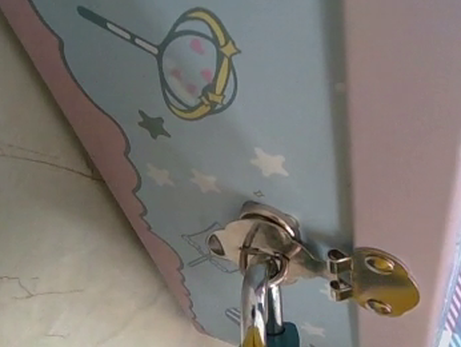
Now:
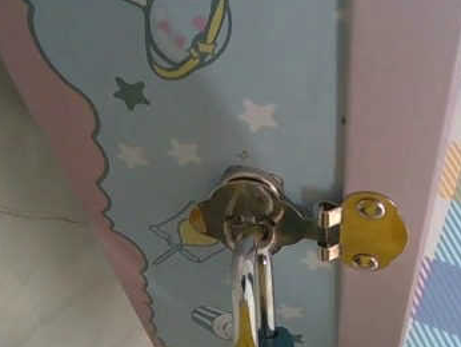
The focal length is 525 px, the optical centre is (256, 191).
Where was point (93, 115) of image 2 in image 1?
moved
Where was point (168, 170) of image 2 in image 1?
moved
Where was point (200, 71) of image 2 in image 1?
moved
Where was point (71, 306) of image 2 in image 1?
[164, 294]
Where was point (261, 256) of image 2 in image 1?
moved
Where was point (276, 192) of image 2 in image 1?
moved
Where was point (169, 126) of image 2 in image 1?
moved
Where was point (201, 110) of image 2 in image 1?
moved
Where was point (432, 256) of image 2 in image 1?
out of view
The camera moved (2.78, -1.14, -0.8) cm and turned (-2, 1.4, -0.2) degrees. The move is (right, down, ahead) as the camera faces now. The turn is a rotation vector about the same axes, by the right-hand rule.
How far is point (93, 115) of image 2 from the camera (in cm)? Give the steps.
Match in image 1: it moved, so can't triangulate
Depth by eye: about 9.6 cm
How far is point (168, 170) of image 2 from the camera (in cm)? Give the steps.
Match in image 1: it moved, so can't triangulate
Depth by eye: about 10.1 cm
